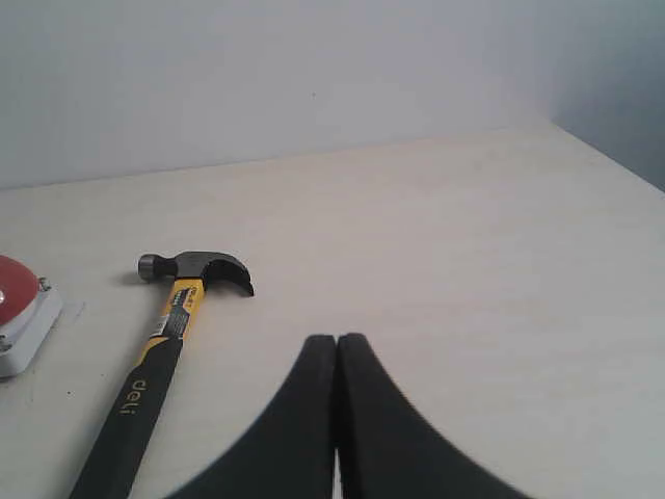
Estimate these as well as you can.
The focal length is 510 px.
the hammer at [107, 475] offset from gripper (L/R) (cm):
left 11.7
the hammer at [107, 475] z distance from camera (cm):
27.1
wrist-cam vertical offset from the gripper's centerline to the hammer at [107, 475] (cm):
down 14.1
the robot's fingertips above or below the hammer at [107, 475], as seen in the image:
above
